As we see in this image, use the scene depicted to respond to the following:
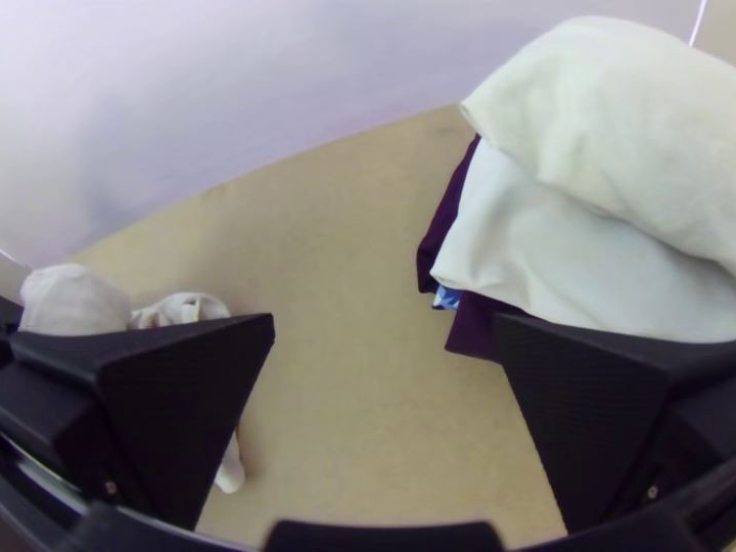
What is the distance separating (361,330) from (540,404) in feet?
0.790

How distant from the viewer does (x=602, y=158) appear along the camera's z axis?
0.123 meters

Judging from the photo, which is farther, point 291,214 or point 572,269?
point 291,214

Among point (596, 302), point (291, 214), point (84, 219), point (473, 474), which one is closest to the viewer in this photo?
point (596, 302)

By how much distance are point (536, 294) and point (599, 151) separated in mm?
83

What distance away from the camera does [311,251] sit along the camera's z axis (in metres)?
0.356

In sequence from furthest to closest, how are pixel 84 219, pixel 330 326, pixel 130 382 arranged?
1. pixel 84 219
2. pixel 330 326
3. pixel 130 382

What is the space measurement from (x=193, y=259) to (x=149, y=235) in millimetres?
119

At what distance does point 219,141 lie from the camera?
50.2cm

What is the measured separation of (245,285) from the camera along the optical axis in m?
0.365

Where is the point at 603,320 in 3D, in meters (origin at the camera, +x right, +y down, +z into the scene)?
(0.115, 0.025, 0.144)

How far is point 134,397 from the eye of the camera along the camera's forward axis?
49 mm

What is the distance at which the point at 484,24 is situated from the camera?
1.230 feet

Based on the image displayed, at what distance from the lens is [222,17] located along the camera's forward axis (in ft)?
1.037

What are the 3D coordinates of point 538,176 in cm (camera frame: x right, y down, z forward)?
(7.9, -4.5, 14.5)

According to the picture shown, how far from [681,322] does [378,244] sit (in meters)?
0.266

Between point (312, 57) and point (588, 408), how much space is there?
0.484 meters

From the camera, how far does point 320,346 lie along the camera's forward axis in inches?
12.56

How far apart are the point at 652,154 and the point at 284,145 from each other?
53.1 centimetres

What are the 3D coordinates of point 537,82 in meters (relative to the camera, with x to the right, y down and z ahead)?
(0.080, -0.090, 0.134)

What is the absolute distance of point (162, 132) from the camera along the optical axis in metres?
0.455

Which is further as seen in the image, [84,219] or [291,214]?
[84,219]
